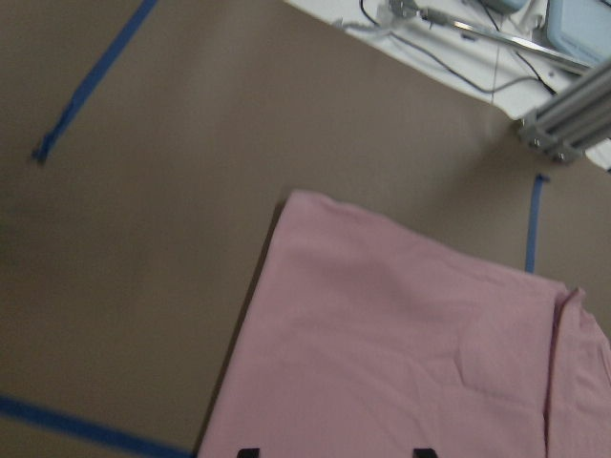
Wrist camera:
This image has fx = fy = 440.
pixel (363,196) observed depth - 36.9 centimetres.
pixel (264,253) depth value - 32.1 centimetres.
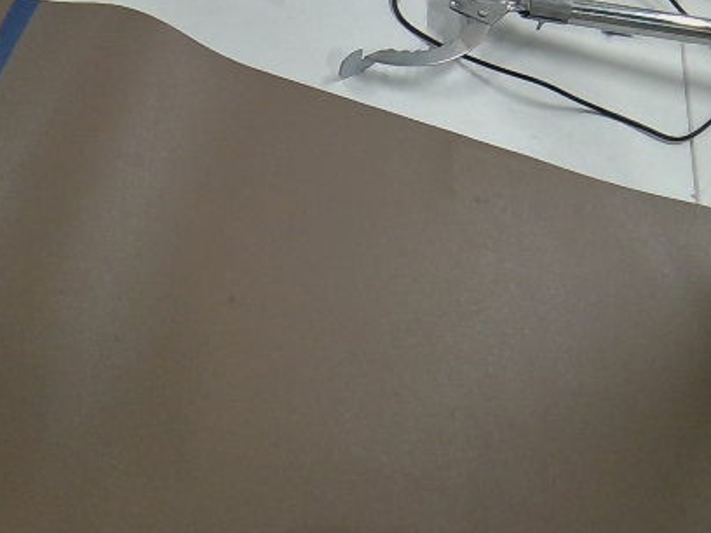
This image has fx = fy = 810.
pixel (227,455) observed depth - 27.6 centimetres.
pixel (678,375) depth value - 35.1 centimetres.
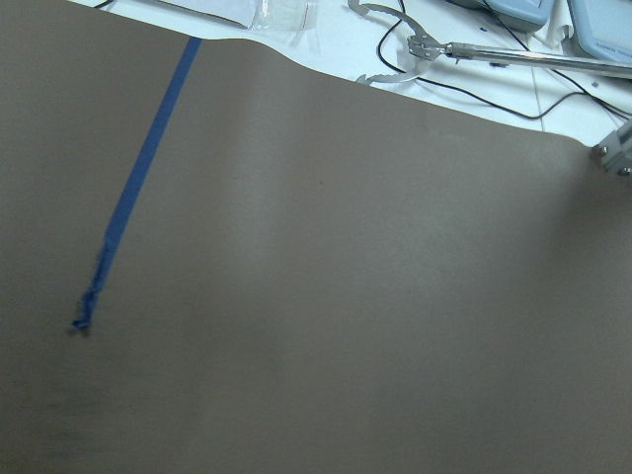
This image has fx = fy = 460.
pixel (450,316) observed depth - 30.2 centimetres.
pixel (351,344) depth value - 27.7 centimetres.
